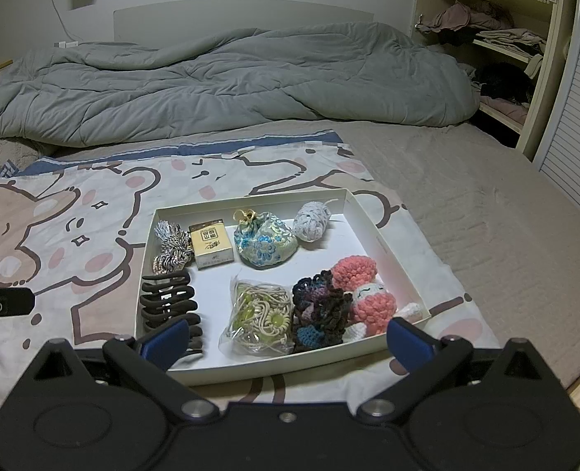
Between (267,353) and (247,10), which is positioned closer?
(267,353)

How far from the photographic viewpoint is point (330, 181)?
594 mm

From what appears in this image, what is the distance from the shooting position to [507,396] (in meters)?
0.05

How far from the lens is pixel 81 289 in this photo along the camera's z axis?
1.201 ft

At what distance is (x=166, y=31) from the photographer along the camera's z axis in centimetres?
100.6

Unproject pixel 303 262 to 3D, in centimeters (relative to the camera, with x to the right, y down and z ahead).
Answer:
(1.9, 3.9, 43.6)

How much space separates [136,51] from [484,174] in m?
1.29

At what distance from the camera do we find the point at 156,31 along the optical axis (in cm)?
99.1

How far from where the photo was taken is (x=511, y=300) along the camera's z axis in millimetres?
398

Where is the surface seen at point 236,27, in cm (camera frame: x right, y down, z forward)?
(-22.3, -87.8, 106.4)

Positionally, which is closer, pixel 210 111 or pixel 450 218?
pixel 450 218

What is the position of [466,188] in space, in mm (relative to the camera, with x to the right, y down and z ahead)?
(427, -117, 652)

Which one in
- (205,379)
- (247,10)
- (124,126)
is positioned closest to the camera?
(205,379)

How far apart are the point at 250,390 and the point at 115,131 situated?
77.9cm

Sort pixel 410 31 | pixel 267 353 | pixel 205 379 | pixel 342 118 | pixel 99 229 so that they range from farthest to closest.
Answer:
pixel 410 31
pixel 342 118
pixel 99 229
pixel 267 353
pixel 205 379

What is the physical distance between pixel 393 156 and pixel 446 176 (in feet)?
0.49

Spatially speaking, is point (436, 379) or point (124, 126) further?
point (124, 126)

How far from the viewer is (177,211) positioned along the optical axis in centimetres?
45.3

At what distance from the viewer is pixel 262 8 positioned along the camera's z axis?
3.423ft

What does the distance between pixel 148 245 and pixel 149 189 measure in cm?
22.0

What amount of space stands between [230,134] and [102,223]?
448mm

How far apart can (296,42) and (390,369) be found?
3.688 ft

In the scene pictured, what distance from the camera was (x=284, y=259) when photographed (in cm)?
43.1
